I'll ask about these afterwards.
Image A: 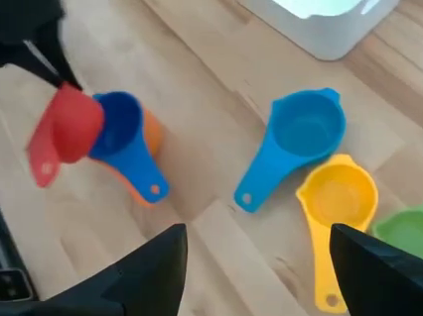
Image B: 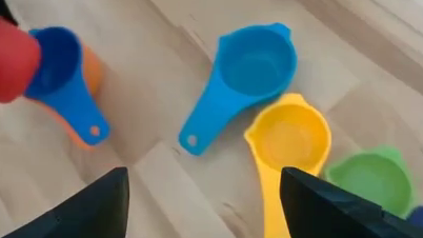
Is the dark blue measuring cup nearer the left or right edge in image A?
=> Left
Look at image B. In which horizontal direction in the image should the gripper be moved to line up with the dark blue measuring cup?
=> Left
